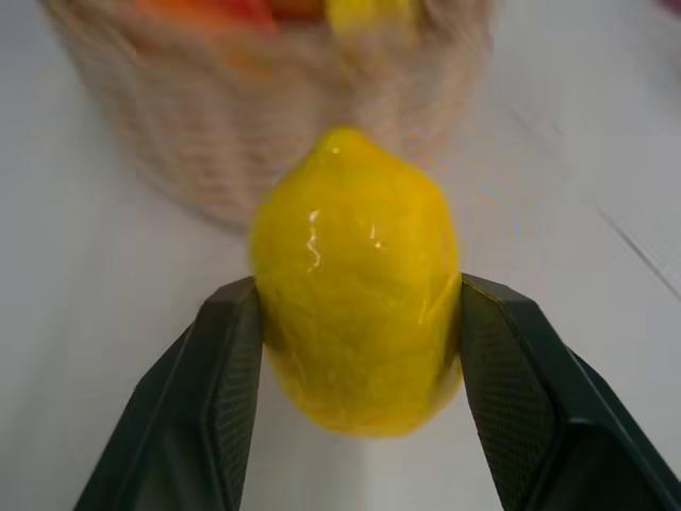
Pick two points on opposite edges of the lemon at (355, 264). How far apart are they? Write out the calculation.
Actual size ≈ 6.7 cm
Edge pixels: (331, 131), (387, 436)
Size in pixels = √((387 - 331)² + (436 - 131)²) = 310 px
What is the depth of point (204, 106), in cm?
14.5
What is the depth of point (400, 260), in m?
0.079
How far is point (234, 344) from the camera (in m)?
0.068
